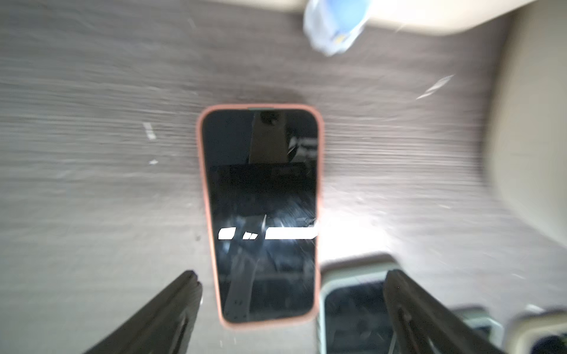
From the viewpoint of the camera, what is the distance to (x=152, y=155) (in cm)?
11.9

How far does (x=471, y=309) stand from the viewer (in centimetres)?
17.9

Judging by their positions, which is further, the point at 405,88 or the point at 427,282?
the point at 427,282

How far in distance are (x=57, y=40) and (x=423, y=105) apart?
212 millimetres

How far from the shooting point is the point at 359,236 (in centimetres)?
14.9

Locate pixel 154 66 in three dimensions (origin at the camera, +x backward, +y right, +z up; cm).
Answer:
(-10.9, -7.4, 5.4)

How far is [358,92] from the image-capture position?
4.92 inches

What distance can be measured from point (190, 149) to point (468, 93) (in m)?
0.185

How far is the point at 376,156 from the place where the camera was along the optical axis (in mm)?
136

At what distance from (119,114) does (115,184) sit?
0.040 meters

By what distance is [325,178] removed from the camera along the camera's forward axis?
135mm

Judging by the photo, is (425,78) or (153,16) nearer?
(153,16)

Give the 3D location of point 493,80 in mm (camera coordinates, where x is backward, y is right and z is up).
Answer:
(-133, 139, 57)

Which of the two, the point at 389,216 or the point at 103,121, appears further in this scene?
the point at 389,216

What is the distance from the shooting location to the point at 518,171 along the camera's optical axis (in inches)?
5.06

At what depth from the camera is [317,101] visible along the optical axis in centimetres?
12.3

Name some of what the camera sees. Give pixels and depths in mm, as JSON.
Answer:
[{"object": "coral phone", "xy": [260, 198], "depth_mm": 127}]

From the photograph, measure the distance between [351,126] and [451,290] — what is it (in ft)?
0.542
